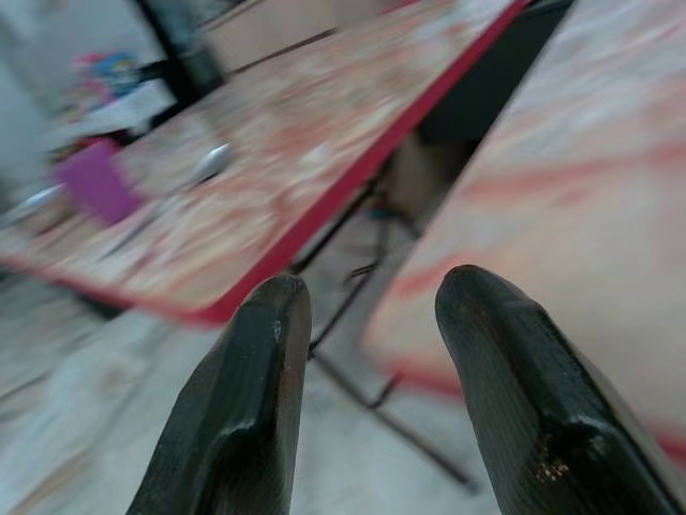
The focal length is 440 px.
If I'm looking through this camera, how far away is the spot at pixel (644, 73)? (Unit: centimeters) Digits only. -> 25.7
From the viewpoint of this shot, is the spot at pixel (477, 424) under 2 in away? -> no
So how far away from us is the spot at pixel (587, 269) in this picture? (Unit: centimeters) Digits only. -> 15.3
